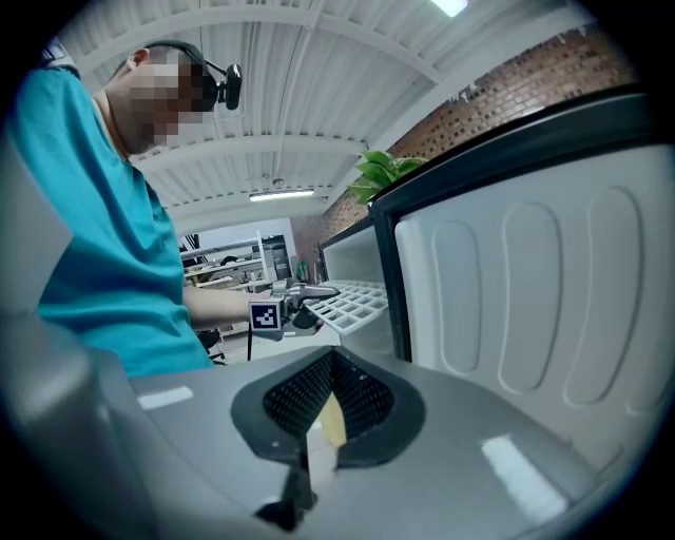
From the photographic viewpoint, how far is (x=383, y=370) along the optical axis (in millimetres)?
69

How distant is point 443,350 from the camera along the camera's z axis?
10.5 cm

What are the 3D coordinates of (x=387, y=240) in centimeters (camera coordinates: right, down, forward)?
(4.0, -2.0, 11.9)

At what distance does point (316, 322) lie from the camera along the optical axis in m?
0.315

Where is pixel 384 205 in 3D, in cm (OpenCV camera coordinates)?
(3.7, -4.7, 11.5)

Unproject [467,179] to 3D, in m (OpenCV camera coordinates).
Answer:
(0.071, -0.047, 0.066)

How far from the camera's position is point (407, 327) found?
11.8cm

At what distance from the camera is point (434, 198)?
0.090 metres

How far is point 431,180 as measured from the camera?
0.266 feet

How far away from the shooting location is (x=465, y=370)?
0.294 feet

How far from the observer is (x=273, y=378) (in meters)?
0.061

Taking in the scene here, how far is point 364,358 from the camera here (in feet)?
0.273
